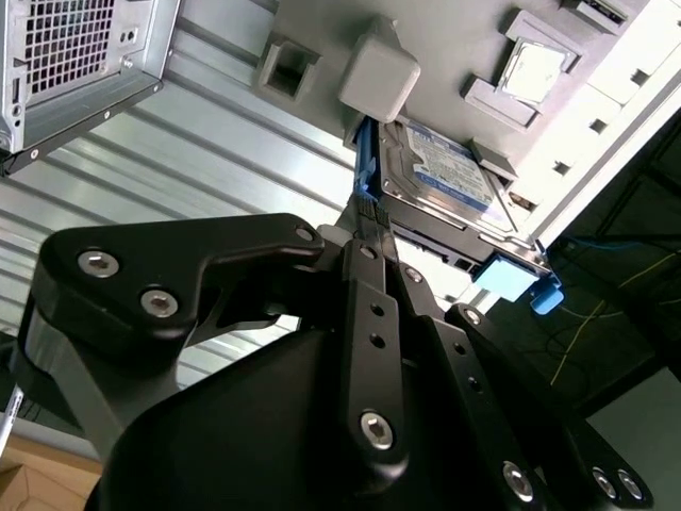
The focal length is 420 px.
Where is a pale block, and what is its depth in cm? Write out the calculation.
Location: (380, 72)
Edge pixels: (351, 53), (413, 87)
Apparent size = sqrt((413 - 351)**2 + (87 - 53)**2) = 71 px
True size ~ 3.0 cm
Depth = focal length * true size / apparent size = 420 * 3.0 / 71 = 17.7 cm
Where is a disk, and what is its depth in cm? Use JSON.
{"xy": [438, 169], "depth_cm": 25.1}
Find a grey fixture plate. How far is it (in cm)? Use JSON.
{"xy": [320, 26], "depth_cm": 29.3}
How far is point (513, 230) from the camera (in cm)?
23.1
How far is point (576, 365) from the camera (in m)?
1.580
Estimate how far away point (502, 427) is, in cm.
7.7
